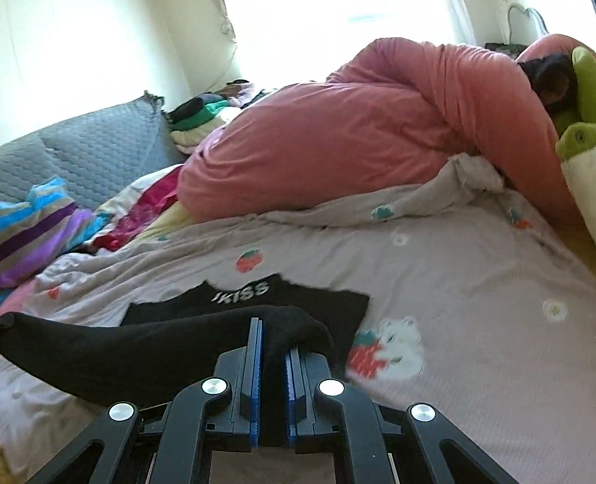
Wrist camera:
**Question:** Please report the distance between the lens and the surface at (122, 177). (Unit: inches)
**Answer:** The surface at (122, 177) sits about 54.9 in away.

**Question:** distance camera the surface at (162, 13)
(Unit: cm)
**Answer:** It's roughly 225.9 cm from the lens.

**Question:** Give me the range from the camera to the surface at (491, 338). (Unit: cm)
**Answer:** The surface at (491, 338) sits about 25.9 cm away.

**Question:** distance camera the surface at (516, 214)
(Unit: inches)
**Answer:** The depth is 16.1 in.

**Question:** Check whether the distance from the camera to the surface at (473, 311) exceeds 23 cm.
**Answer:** yes

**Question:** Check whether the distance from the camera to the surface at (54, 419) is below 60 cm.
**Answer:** yes

